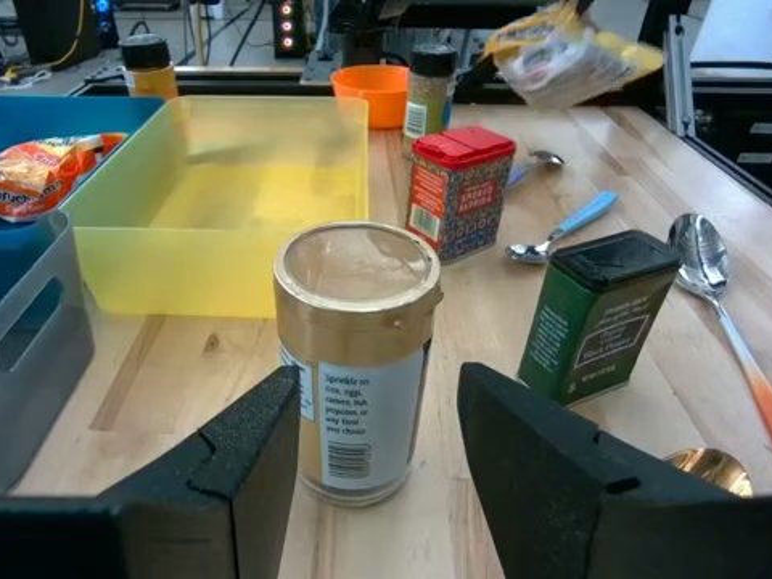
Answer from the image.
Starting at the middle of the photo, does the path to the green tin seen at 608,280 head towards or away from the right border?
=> towards
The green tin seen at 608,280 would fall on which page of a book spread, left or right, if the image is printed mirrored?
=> left
